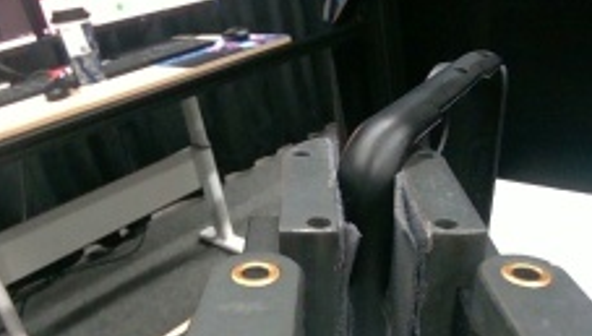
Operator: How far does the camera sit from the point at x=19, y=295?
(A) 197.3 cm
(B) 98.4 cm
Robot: A
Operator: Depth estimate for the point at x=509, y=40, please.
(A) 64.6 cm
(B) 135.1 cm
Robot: B
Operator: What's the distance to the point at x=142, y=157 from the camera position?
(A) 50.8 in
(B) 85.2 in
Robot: B
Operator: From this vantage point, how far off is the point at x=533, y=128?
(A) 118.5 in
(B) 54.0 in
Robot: B
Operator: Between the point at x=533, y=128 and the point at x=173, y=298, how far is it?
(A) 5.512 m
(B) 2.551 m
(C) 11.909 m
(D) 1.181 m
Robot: D
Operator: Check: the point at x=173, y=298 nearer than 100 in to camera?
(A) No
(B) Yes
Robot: B
